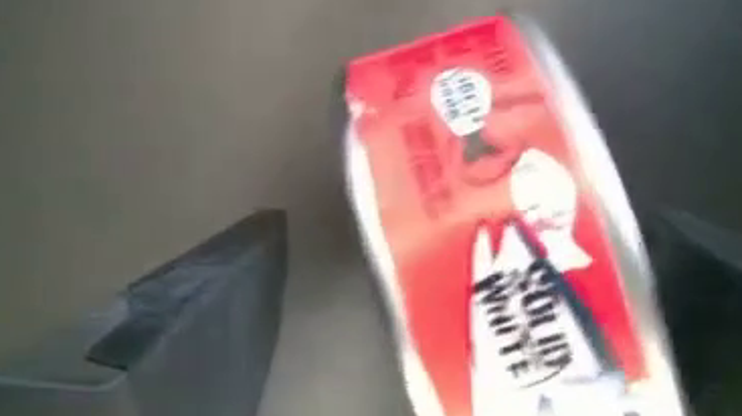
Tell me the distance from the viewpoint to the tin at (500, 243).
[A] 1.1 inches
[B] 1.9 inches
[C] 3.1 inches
[C] 3.1 inches
